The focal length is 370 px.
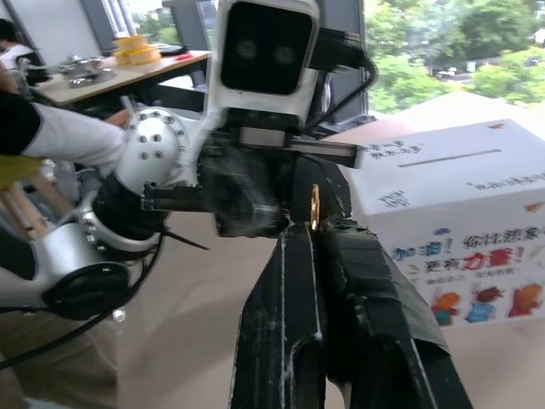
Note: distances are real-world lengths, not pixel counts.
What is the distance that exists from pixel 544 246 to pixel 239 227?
0.30 m

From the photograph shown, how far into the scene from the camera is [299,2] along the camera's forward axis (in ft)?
0.54

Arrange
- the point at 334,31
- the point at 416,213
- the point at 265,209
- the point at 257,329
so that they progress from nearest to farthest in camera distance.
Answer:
the point at 257,329
the point at 265,209
the point at 334,31
the point at 416,213

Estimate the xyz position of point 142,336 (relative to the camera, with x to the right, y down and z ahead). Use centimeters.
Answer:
(-12.4, 12.6, 35.1)

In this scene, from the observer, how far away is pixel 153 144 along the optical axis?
10.63 inches

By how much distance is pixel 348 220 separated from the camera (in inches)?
3.47

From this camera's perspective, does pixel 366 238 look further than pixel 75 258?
No

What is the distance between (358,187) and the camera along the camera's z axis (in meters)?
0.32

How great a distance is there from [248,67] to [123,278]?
23.8 centimetres

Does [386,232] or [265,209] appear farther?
[386,232]

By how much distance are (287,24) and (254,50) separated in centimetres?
1.9

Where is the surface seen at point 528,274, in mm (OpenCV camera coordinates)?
(223, 61, 316)

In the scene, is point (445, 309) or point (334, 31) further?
point (445, 309)

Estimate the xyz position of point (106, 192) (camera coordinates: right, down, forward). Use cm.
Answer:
(-13.4, -1.0, 29.7)

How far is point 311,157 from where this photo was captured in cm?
17.4

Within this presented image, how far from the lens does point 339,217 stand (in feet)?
0.30

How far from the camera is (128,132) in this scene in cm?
28.3

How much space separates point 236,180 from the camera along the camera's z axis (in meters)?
0.13

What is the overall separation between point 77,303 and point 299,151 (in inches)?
9.81

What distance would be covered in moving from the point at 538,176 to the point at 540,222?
0.04 metres

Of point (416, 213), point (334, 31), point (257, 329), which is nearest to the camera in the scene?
point (257, 329)

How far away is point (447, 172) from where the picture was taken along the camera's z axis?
317 mm

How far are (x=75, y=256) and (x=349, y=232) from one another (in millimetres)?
290
